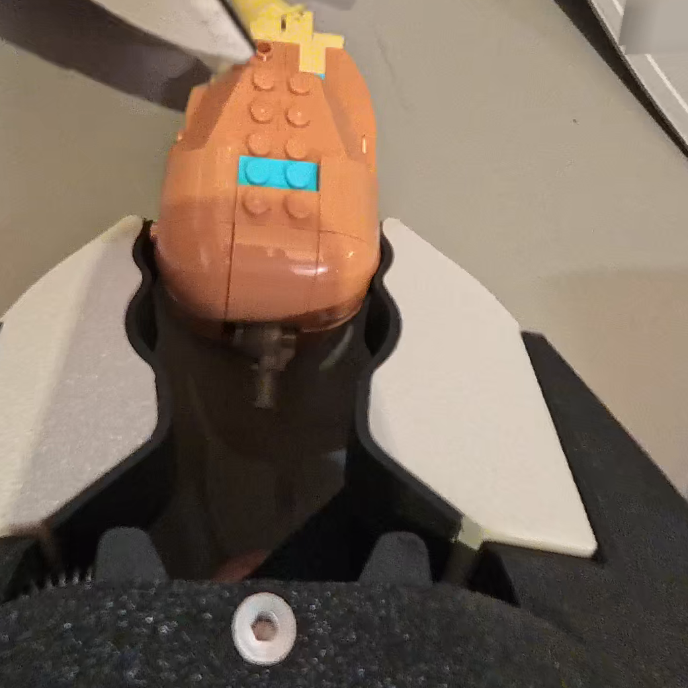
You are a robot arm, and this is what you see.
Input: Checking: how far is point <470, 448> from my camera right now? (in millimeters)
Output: Point <470, 448> sits about 79 mm away.
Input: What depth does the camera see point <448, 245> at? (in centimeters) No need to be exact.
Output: About 15 cm.
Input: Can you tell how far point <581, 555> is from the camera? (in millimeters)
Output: The camera is 71 mm from point <581, 555>.
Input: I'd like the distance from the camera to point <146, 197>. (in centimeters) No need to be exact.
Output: Around 14 cm.
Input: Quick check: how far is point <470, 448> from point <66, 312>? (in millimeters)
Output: Around 68 mm.
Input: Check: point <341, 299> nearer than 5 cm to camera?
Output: no
